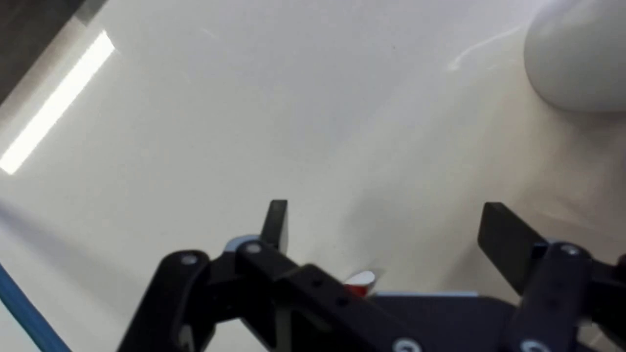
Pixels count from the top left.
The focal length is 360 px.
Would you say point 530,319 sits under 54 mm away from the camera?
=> no
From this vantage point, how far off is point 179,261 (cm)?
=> 10.6 cm from the camera.
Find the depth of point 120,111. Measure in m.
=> Its depth is about 0.209 m.
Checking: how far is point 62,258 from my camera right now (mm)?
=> Close to 216 mm.
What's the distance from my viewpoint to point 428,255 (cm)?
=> Around 23.0 cm.
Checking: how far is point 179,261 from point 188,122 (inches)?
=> Somewhere around 4.9 in.
